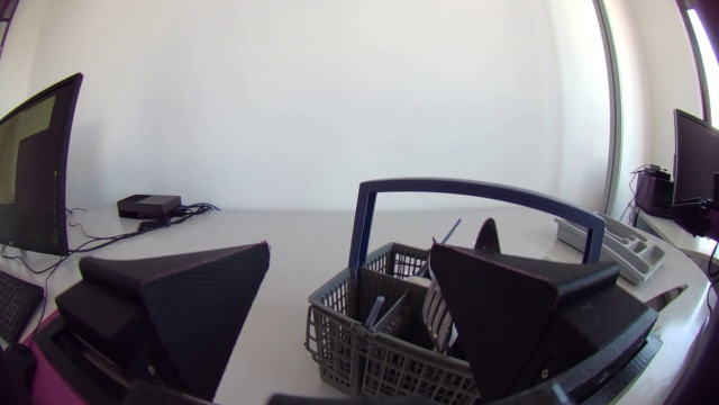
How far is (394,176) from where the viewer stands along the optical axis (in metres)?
0.808

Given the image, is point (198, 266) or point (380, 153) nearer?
point (198, 266)

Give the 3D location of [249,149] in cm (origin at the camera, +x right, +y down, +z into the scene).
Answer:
(-31.6, -11.0, 76.6)

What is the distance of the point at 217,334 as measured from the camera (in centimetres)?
6.4

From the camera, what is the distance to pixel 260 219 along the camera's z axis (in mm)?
714

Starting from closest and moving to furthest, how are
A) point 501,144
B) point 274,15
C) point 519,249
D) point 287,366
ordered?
point 287,366 → point 519,249 → point 274,15 → point 501,144

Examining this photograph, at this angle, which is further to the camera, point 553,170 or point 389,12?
point 553,170

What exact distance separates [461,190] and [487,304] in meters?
0.124

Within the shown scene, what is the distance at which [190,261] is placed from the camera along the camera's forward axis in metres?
0.061

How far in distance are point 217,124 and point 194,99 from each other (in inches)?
5.18

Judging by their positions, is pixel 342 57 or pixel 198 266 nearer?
pixel 198 266

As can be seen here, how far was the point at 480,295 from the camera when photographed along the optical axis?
2.73 inches

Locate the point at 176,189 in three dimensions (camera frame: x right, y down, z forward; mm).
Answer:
(-623, 22, 773)

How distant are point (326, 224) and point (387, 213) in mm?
216

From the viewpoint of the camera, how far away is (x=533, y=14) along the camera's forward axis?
70.4 cm

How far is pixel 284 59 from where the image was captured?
0.717 m

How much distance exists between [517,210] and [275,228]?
2.759 feet

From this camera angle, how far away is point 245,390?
0.184 metres

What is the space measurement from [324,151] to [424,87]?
1.259 ft

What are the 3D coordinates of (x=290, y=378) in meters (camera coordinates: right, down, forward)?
(-0.064, 0.212, 0.212)

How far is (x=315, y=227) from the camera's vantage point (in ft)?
2.206

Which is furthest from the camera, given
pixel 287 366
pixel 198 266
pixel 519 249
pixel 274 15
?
pixel 274 15

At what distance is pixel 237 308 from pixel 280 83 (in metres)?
0.765
